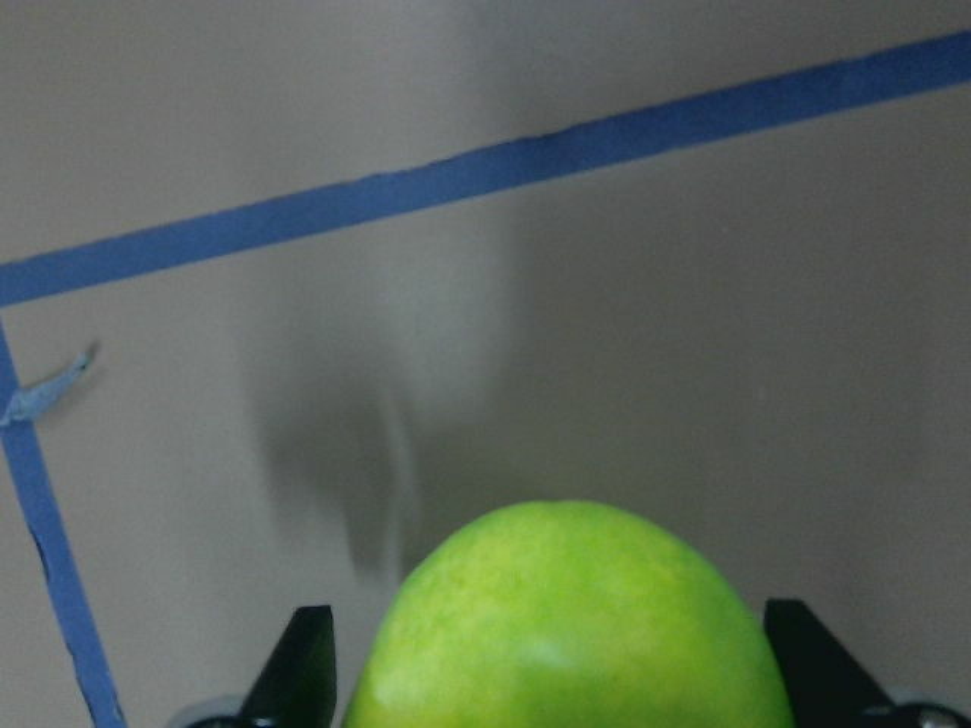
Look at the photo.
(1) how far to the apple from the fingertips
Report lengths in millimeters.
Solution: 36
